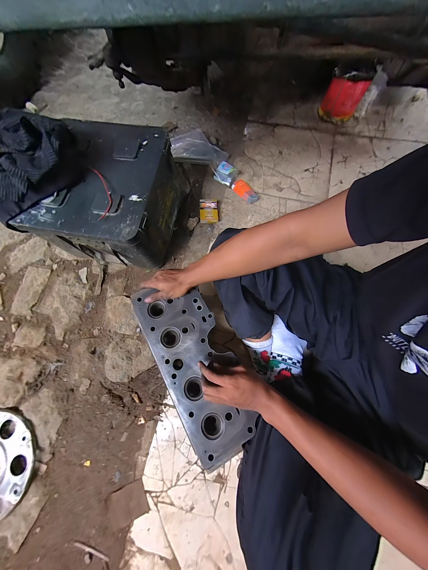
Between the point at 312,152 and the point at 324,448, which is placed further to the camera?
the point at 312,152

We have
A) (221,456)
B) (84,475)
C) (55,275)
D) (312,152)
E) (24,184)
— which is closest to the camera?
(221,456)

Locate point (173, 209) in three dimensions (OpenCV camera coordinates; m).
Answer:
(-0.151, -0.279, 0.669)

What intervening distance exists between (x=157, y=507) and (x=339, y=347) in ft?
2.011

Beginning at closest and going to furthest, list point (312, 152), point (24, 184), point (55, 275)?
point (24, 184) → point (55, 275) → point (312, 152)

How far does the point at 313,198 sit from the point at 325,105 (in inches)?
18.81

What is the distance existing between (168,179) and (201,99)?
2.075ft

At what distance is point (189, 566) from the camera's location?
431mm

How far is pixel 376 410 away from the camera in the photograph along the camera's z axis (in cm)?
34.5

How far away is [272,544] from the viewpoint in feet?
0.896

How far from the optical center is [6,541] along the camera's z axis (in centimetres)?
45.5

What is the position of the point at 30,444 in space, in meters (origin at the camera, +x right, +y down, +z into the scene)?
(-0.506, 0.443, 0.498)

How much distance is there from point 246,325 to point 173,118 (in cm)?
103.5

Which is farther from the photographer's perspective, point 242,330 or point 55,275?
point 55,275

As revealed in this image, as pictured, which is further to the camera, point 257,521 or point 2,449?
point 2,449

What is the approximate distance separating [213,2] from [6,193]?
568 mm

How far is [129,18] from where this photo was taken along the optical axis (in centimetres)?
24.8

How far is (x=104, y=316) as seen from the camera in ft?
2.043

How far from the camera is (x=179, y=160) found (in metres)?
0.756

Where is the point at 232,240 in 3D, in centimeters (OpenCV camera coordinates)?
(3.6, -8.7, 34.8)

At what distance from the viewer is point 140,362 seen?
0.548m

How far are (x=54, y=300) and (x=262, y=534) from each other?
80.4 cm

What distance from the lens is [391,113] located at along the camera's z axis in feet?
2.613
